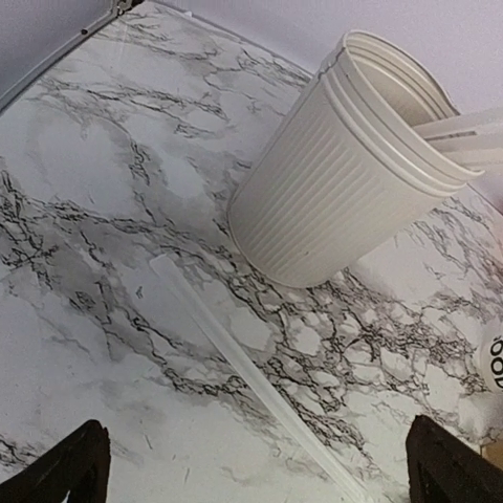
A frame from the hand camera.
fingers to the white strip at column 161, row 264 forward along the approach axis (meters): 0.143
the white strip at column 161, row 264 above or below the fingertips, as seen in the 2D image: above
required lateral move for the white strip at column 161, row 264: left
